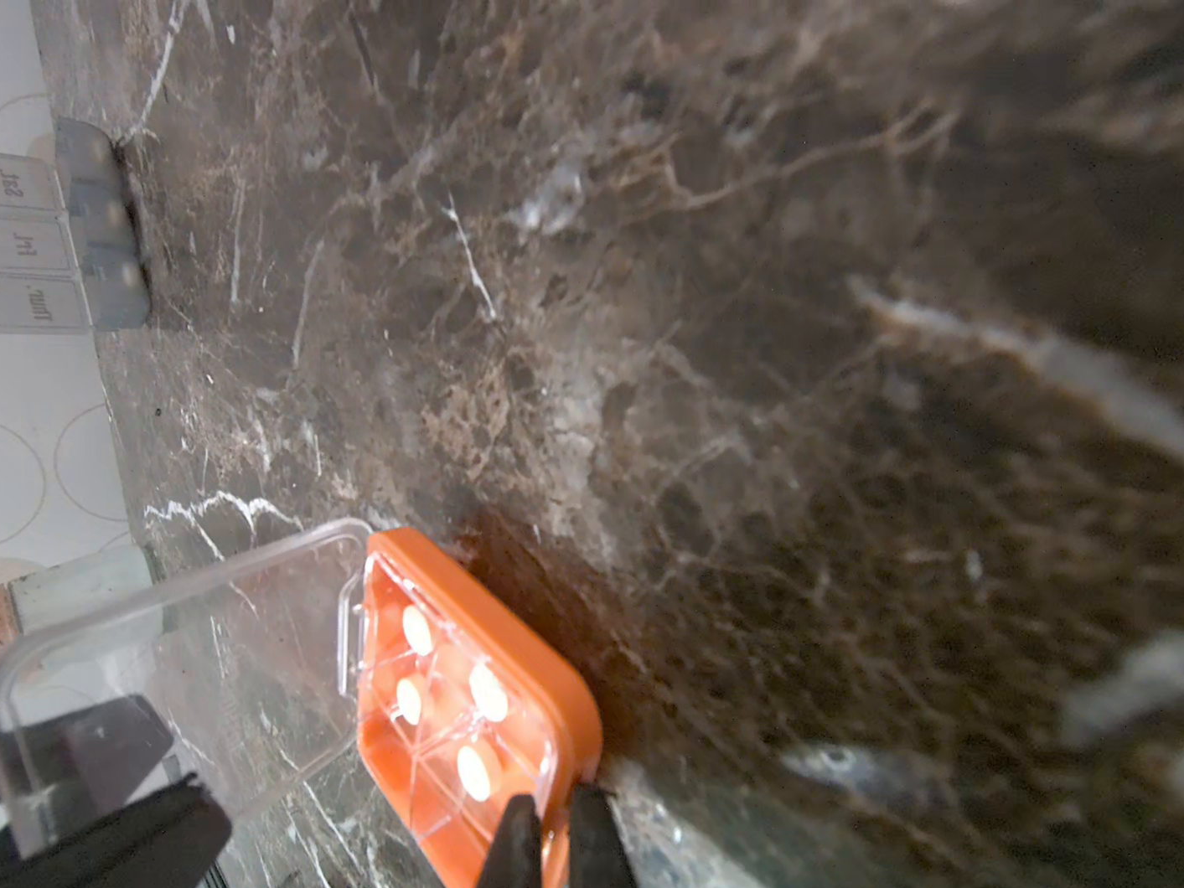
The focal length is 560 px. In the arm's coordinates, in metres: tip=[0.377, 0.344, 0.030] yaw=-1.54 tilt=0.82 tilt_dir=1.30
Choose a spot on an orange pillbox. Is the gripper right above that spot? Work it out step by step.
Orange pillbox: pixel (476, 709)
Going straight down, the gripper lands at: (558, 819)
Gap right in the image ≈ -0.032 m
Gap up in the image ≈ 0.002 m
Image right, in the arm's axes = (cos(yaw), sin(yaw)) = (cos(-1.54), sin(-1.54)) = (0.031, -1.000)
Image up, in the arm's axes = (-sin(yaw), cos(yaw)) = (1.000, 0.031)
Move = gap right × image right + gap up × image up = -0.032 × (0.031, -1.000) + 0.002 × (1.000, 0.031) = (0.001, 0.032) m
New position = tip + move = (0.377, 0.344) + (0.001, 0.032) = (0.378, 0.376) m
Length of the move = √(0.001² + 0.032²) = 0.032 m
Lined up (within 0.02 m)? 0.032 ≥ 0.02, so no
